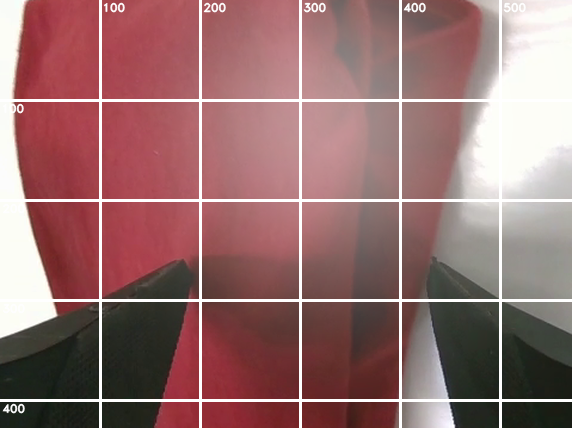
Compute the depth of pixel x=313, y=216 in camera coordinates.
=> I'd say 12.2 centimeters.
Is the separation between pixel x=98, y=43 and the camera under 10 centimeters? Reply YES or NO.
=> NO
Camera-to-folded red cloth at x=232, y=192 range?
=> Close to 13.6 centimeters.
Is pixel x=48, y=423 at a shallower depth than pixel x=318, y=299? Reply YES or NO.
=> YES
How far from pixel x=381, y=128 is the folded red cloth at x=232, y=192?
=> 4.6 centimeters
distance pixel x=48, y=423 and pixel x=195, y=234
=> It's about 7.6 centimeters.
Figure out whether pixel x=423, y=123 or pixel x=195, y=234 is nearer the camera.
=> That would be pixel x=423, y=123.
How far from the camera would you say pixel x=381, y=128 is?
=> Looks like 12.6 centimeters.
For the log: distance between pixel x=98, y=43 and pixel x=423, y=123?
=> Roughly 11.9 centimeters.
